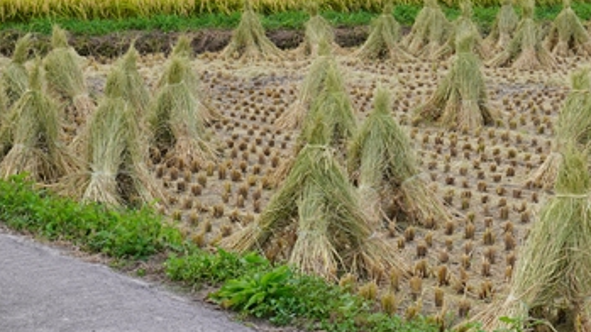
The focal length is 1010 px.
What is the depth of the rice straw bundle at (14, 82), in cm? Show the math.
Endpoints: (11, 60), (11, 105)
Actual span ≈ 38.7 cm
Span in pixels = 105 − 60 = 45 px
Distance = focal length × actual span / span in pixels = 1010 × 38.7 / 45 = 868.6 cm
